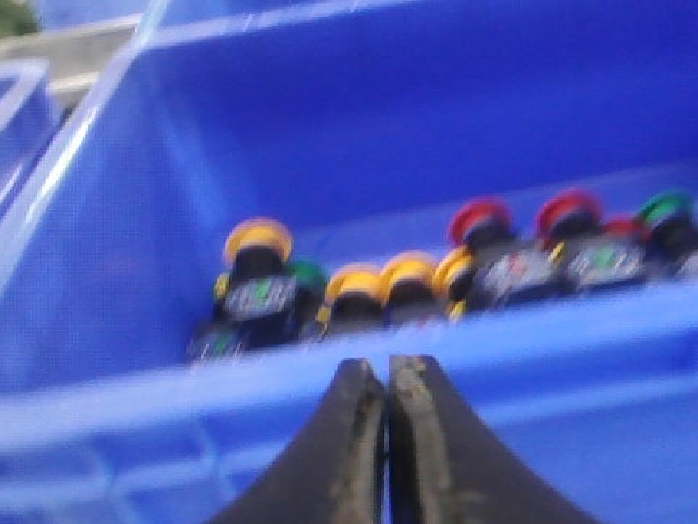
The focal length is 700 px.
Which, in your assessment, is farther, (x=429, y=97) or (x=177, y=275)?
(x=429, y=97)

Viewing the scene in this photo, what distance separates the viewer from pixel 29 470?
0.644 ft

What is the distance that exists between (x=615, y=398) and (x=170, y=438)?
11.6 centimetres

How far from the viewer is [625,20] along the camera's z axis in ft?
1.420

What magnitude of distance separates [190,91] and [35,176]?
163mm

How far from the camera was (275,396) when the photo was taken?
0.174m

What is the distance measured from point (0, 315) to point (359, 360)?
0.535 ft

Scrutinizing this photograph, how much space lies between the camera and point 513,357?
17.1 cm

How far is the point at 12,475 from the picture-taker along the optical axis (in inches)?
7.79

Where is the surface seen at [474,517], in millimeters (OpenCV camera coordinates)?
(12, 24, 67)

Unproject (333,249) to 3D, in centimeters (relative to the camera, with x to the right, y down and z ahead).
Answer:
(-1.1, -0.9, 49.2)

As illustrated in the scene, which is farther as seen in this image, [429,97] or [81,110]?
[429,97]

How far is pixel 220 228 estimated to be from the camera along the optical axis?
1.632 feet

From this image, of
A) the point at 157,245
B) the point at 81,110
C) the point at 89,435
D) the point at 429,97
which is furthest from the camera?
the point at 429,97

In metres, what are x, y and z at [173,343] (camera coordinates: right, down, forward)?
(-0.092, 0.043, 0.380)

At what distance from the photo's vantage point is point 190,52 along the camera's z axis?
1.421 feet

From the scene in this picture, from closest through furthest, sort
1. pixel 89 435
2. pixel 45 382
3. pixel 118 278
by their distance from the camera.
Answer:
1. pixel 89 435
2. pixel 45 382
3. pixel 118 278

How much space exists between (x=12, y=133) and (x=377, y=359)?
0.932ft

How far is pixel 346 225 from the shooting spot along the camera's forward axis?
509 mm

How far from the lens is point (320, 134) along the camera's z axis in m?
0.467

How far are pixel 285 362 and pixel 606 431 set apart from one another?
0.299ft

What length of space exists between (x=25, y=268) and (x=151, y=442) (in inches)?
3.91
